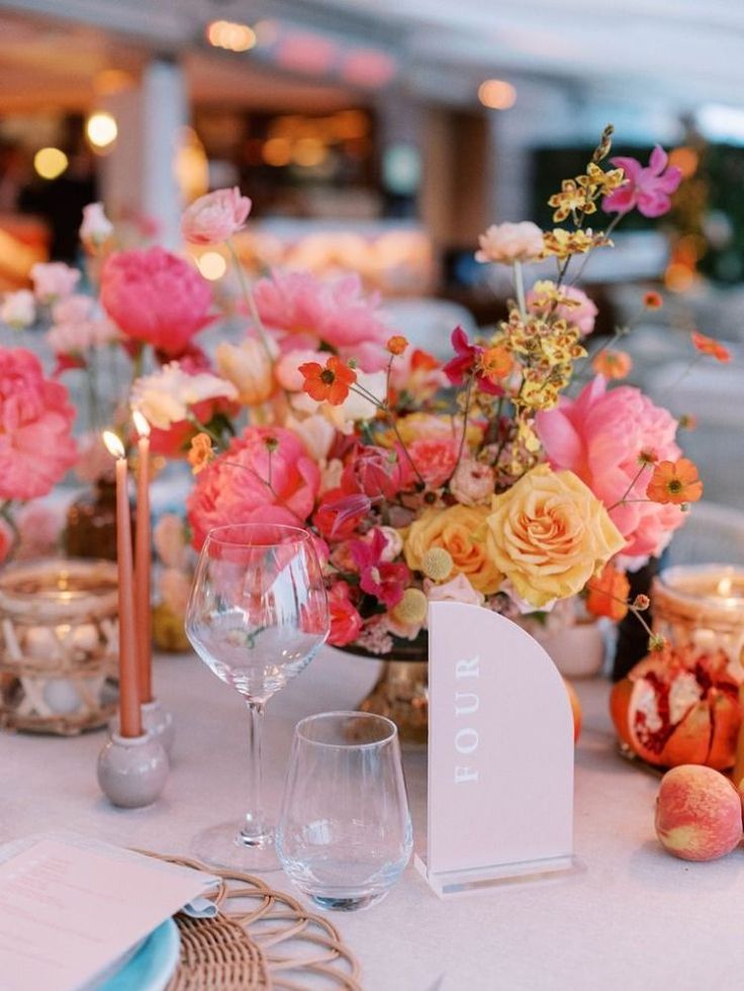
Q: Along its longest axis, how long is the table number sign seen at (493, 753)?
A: 0.2 m
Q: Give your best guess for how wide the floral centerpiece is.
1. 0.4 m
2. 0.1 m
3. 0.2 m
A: 1. 0.4 m
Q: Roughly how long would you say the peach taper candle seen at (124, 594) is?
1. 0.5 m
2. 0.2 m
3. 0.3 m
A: 2. 0.2 m
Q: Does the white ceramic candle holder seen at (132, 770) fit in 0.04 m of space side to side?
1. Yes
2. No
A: 2. No
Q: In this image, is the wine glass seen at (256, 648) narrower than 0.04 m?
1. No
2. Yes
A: 1. No
